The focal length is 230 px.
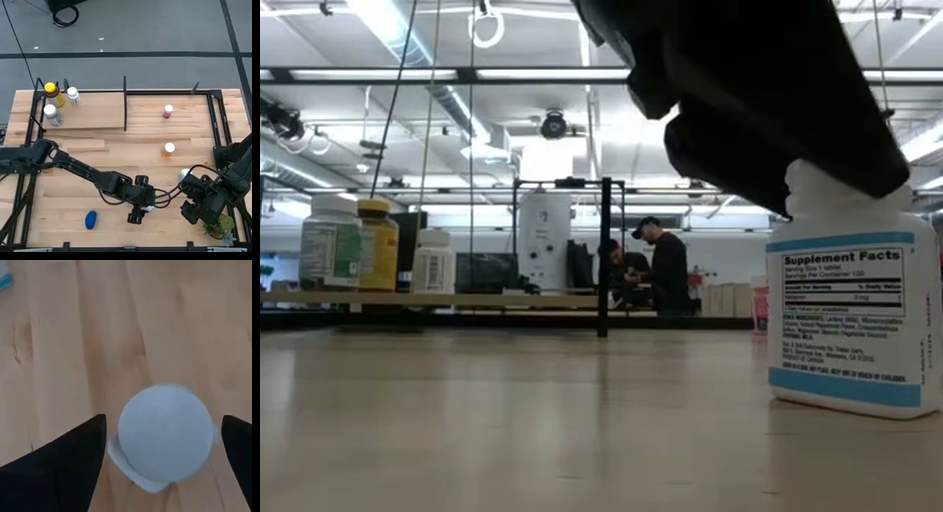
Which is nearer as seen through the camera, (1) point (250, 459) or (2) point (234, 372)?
(1) point (250, 459)

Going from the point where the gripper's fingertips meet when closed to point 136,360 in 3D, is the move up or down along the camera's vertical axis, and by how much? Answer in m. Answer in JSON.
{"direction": "up", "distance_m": 0.042}

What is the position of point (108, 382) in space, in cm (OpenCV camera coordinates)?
(-1.4, -0.3, 18.6)

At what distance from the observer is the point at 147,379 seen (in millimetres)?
185

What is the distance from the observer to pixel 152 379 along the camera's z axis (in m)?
0.185

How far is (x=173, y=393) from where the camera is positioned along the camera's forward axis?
9.2 centimetres

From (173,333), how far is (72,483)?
16.0 centimetres

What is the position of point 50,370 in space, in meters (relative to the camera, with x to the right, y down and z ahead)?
(-0.061, -0.012, 0.191)

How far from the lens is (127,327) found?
201 millimetres

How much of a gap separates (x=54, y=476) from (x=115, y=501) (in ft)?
0.382

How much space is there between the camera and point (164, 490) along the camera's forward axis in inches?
6.30

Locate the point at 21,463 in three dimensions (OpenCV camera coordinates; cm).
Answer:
(-2.8, 2.1, 6.4)

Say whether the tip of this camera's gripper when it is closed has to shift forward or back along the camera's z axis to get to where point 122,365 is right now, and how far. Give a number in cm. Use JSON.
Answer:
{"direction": "forward", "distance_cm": 8.2}

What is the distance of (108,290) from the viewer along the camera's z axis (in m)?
0.213

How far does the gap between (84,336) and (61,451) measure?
5.69 inches

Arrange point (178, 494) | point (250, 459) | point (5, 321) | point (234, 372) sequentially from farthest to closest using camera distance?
1. point (5, 321)
2. point (234, 372)
3. point (178, 494)
4. point (250, 459)

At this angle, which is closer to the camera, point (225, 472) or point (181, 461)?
point (181, 461)

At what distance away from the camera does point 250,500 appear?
0.080 metres

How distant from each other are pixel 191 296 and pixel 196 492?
16.9 cm

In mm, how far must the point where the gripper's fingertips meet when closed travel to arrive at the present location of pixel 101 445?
33

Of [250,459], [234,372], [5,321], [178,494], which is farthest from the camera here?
[5,321]

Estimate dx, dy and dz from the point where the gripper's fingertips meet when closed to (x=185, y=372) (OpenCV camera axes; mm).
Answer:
(29, -32, 78)

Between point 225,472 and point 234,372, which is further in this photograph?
point 234,372

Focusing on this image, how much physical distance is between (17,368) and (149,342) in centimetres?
11.0

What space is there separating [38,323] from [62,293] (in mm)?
37

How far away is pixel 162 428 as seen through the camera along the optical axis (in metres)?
0.087

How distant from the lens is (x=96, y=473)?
92 millimetres
